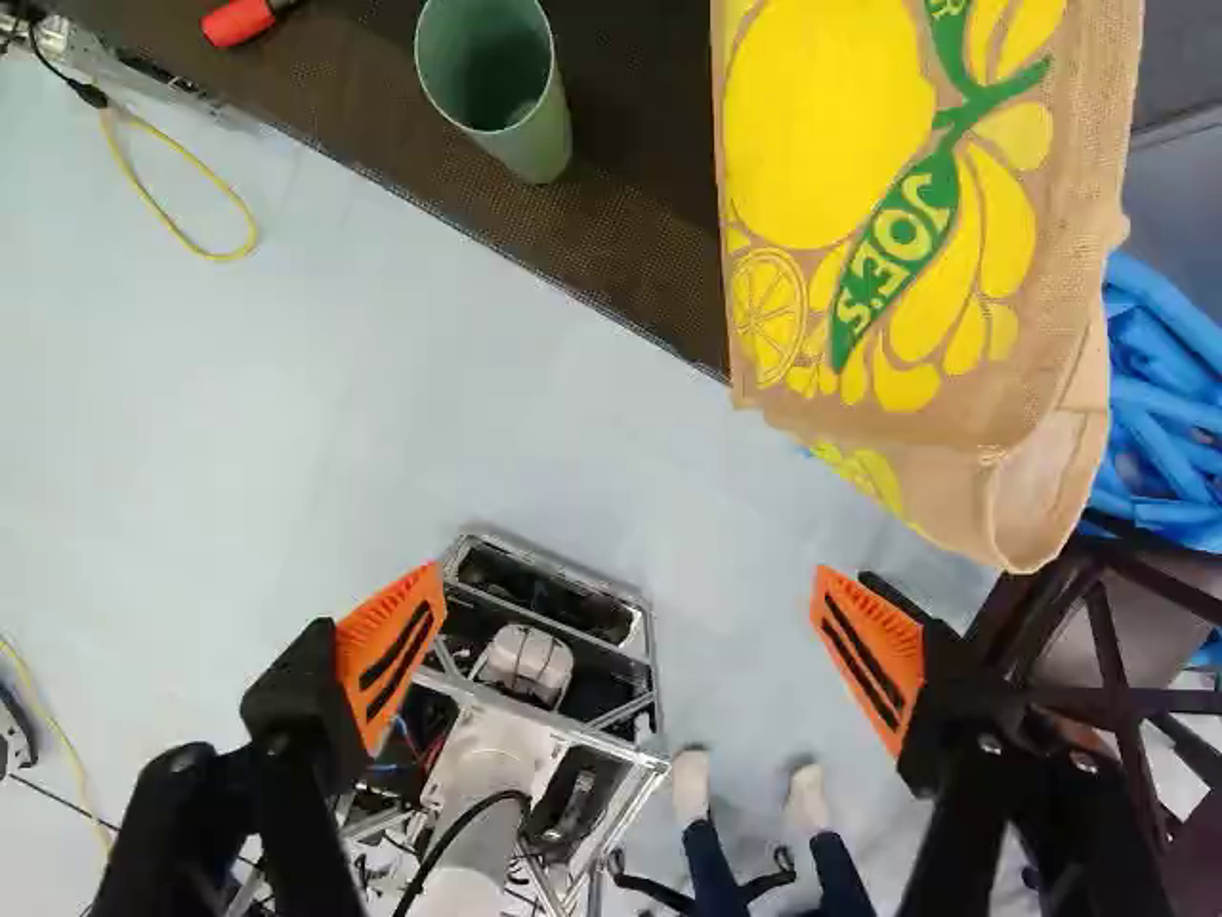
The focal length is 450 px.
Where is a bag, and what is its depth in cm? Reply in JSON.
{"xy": [923, 153], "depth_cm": 27.0}
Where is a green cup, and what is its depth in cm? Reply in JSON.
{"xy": [485, 52], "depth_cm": 33.0}
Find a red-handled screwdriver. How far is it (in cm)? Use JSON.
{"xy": [239, 27], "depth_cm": 38.4}
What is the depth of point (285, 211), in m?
1.004
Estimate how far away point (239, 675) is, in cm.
139.6
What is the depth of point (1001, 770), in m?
0.097
